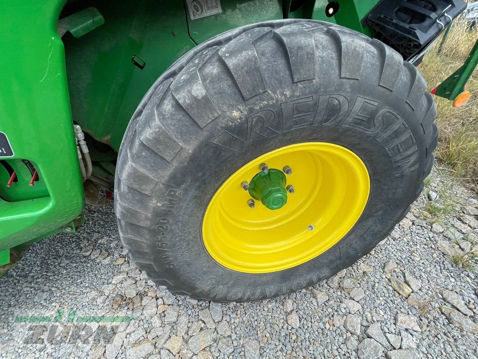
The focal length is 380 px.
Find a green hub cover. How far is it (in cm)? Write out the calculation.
Location: (269, 188)
Edge pixels: (258, 173), (282, 206)
Size in the image = √((282 − 258)² + (206 − 173)²) = 41 px
Real size ≈ 11.6 cm
Depth = focal length × real size ÷ size in the image = 380 × 11.6 ÷ 41 = 107.5 cm
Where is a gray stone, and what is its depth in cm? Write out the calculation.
Location: (456, 302)
Edge pixels: (443, 291), (472, 315)
Size in the image = √((472 − 443)² + (315 − 291)²) = 38 px
Real size ≈ 12.3 cm
Depth = focal length × real size ÷ size in the image = 380 × 12.3 ÷ 38 = 123.0 cm
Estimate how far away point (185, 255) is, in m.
0.98
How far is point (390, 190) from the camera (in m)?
1.05
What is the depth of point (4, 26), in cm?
71.4
